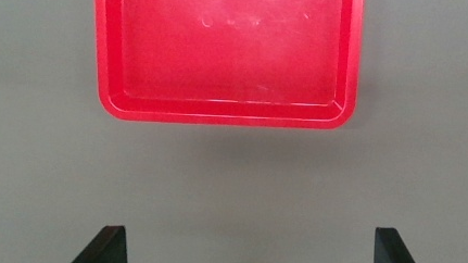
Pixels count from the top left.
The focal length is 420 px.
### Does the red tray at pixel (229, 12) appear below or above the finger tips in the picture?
Above.

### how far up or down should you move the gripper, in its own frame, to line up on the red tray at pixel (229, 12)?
11.2 cm up.

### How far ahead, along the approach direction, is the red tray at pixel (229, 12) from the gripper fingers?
39.3 cm.

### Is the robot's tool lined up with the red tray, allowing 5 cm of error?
No.

